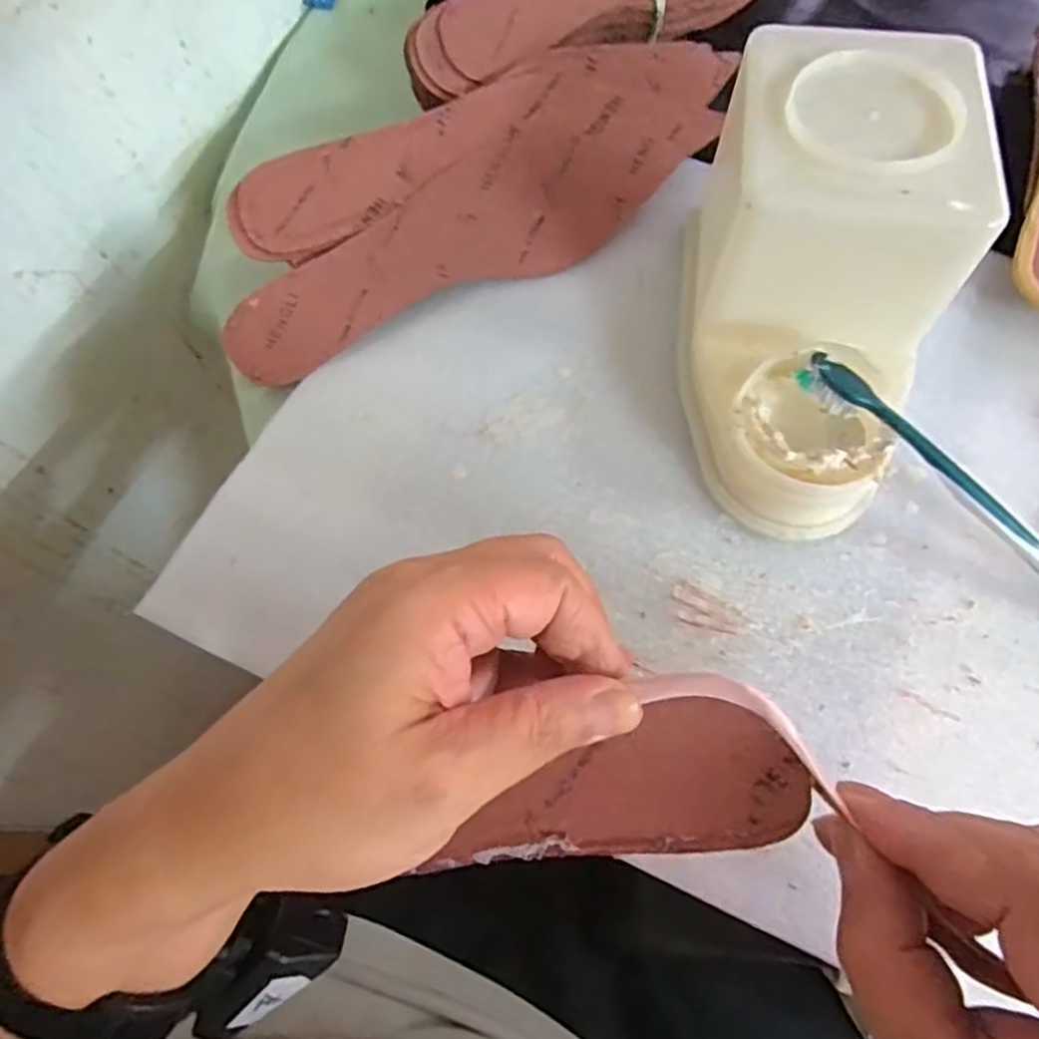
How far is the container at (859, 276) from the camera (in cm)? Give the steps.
Endpoints: (911, 32), (758, 534)
True size ≈ 23.3 cm
Size in the image = sqrt((911 - 758)^2 + (534 - 32)^2) = 525 px
Focal length ≈ 710 px
Distance from the camera = focal length * true size / size in the image = 710 * 23.3 / 525 = 31.5 cm
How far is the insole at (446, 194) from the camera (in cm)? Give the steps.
Endpoints: (226, 323), (720, 116)
True size ≈ 30.8 cm
Size in the image = sqrt((720 - 226)^2 + (323 - 116)^2) = 536 px
Distance from the camera = focal length * true size / size in the image = 710 * 30.8 / 536 = 40.8 cm
